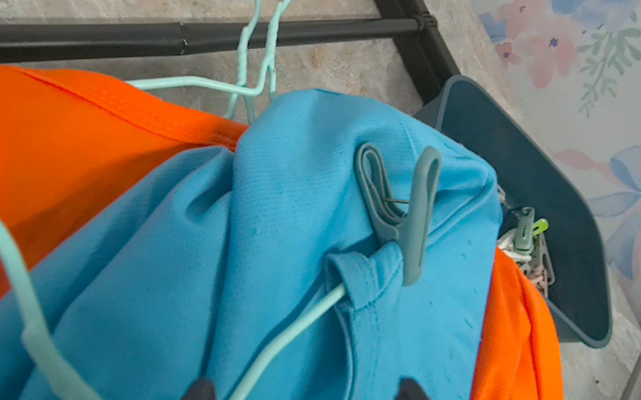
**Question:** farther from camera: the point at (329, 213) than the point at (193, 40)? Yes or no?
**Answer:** No.

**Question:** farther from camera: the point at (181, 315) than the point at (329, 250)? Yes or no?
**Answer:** No.

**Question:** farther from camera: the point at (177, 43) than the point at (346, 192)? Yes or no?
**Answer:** Yes.

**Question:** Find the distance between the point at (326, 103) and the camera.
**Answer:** 7.9 in.

